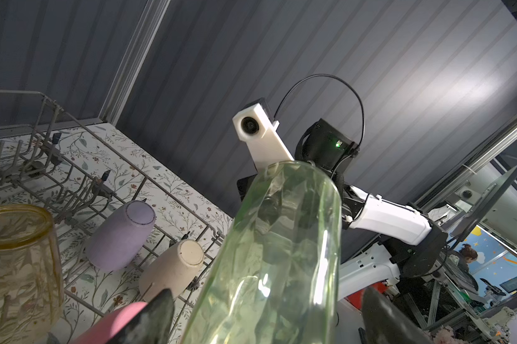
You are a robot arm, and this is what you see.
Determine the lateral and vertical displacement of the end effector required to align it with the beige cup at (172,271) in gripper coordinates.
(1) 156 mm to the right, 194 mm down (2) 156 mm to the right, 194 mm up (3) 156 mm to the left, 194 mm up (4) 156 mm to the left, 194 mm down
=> 4
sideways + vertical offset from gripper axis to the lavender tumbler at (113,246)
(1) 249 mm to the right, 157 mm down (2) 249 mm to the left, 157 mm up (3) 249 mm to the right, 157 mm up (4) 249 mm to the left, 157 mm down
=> 4
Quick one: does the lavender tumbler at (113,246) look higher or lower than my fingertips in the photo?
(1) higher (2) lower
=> 1
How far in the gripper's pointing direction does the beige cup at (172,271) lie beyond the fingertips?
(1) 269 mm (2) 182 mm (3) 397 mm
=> 2
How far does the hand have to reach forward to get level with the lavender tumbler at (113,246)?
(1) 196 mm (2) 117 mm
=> 1
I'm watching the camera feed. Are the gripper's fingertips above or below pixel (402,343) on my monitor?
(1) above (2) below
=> 1
